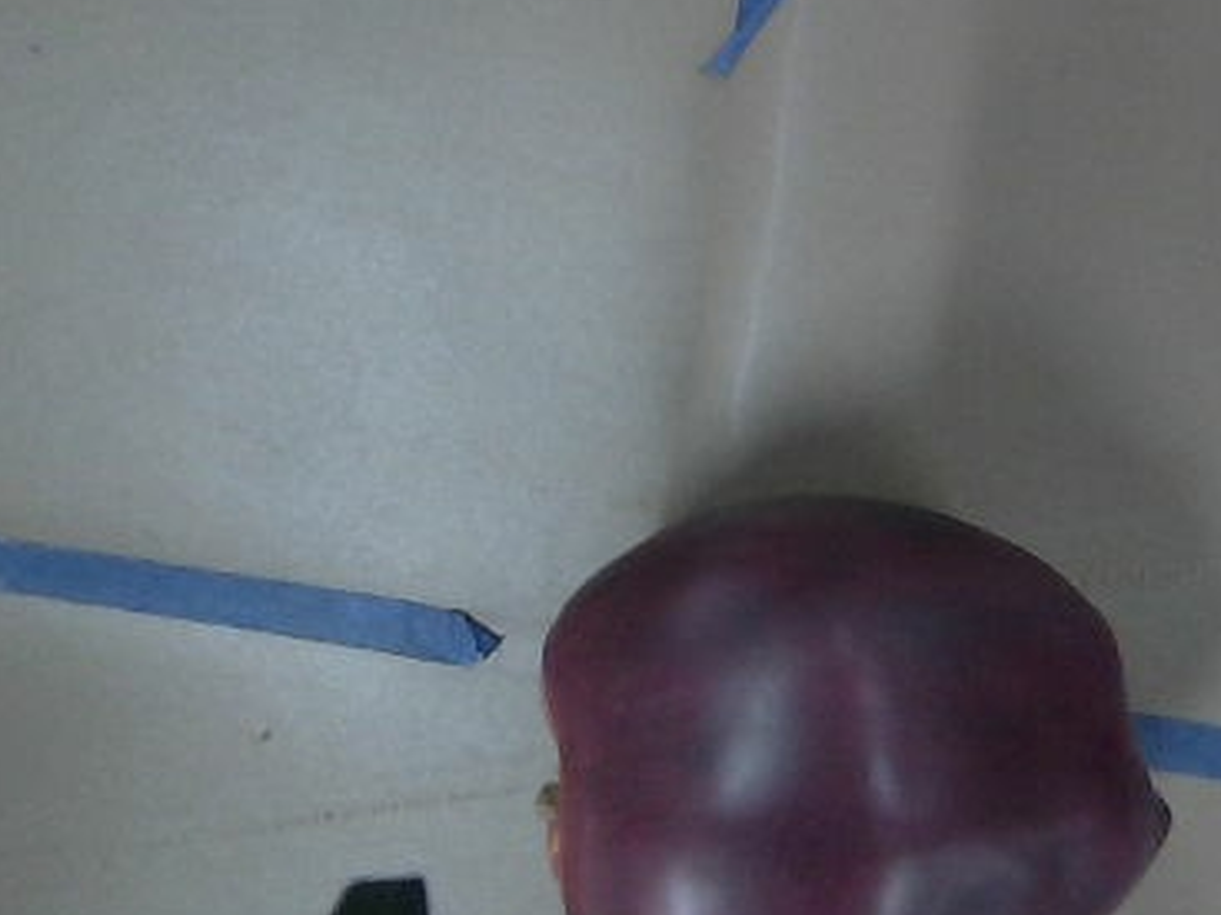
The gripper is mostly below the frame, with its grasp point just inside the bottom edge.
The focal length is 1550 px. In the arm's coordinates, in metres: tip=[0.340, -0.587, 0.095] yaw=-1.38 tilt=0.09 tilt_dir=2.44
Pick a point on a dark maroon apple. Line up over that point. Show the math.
Dark maroon apple: pixel (840, 800)
Where the gripper would land: (891, 764)
Gap right in the image ~ -0.007 m
Gap up in the image ~ -0.004 m
Image right, in the arm's axes = (cos(yaw), sin(yaw)) = (cos(-1.38), sin(-1.38)) = (0.190, -0.982)
Image up, in the arm's axes = (-sin(yaw), cos(yaw)) = (0.982, 0.190)
Move = gap right * image right + gap up * image up = -0.007 * (0.190, -0.982) + (-0.004) * (0.982, 0.190) = (-0.005, 0.006) m
Target = tip + move = (0.340, -0.587) + (-0.005, 0.006) = (0.335, -0.581) m
Length of the move = sqrt((-0.005)**2 + 0.006**2) = 0.008 m
Already lined up (within 0.02 m)? 0.008 < 0.02, so yes
